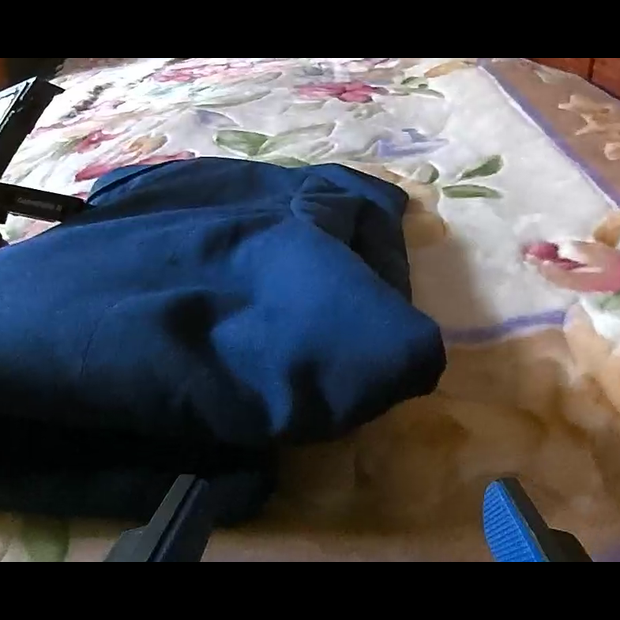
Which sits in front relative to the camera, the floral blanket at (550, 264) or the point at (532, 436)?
The point at (532, 436).
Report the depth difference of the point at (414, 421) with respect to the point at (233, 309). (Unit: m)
0.047 m.
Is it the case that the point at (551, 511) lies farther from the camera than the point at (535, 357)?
No.
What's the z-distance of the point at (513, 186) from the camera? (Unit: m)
0.442 m.
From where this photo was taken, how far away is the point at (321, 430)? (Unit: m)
0.142 m.
